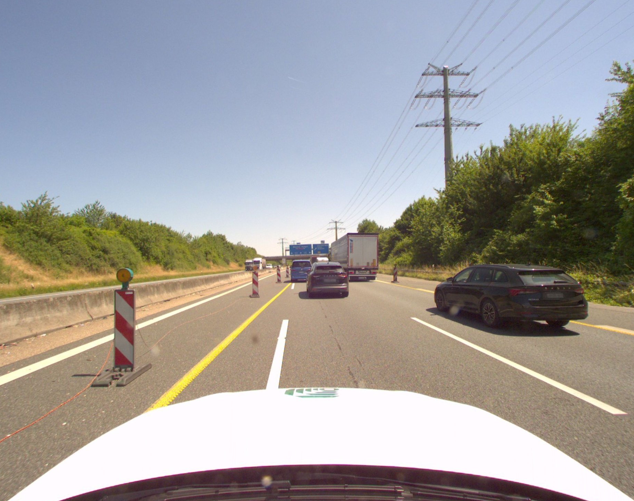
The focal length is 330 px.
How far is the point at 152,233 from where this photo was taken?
6583 cm

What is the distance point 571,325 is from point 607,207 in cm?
1475

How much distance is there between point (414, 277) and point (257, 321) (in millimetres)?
28470

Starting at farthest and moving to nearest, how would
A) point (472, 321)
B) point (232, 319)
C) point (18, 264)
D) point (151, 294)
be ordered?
point (18, 264)
point (151, 294)
point (232, 319)
point (472, 321)

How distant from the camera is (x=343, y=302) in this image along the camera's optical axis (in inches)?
511

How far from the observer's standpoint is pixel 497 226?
2943 cm

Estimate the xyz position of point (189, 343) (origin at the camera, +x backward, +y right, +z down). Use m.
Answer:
(-6.41, -2.50, 1.80)

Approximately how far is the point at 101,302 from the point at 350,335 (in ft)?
26.1

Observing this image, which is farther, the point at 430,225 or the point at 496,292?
the point at 430,225

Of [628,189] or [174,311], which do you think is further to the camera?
[628,189]

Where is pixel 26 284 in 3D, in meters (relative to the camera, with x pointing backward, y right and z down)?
(-28.62, -25.63, 2.95)

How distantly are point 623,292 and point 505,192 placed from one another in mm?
18580

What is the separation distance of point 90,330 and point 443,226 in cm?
3680

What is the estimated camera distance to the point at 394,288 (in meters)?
20.0

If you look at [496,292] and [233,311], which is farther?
[233,311]

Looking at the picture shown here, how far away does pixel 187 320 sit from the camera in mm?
9055

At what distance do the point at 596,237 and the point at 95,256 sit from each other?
5450 cm

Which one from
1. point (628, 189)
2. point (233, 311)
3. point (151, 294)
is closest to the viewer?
point (233, 311)

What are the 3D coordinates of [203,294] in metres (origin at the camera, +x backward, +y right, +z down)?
(-17.79, -6.12, 2.36)

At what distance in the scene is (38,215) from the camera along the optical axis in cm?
4041

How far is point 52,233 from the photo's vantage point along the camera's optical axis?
41213 millimetres

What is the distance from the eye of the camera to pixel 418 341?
21.3 ft

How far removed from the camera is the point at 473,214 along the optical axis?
3727 centimetres
